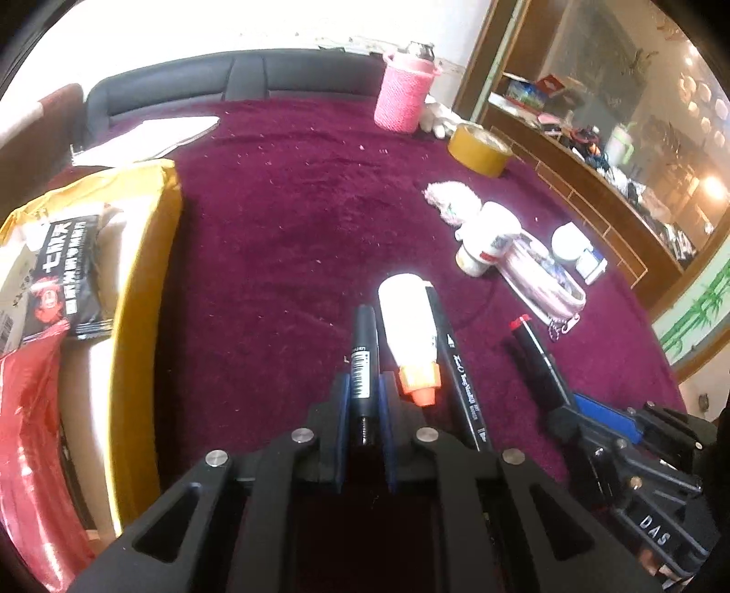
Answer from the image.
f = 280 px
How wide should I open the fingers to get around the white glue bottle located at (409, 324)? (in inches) Roughly 1.0 inches.
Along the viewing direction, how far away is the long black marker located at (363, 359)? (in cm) Roughly 12.7 centimeters.
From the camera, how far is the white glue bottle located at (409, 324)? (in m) Roughly 0.143 meters.
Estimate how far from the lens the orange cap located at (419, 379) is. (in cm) Roughly 13.5 centimeters.
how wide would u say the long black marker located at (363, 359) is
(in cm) Roughly 1.2 centimeters.
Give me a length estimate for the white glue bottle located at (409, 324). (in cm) Roughly 7.2 centimeters.
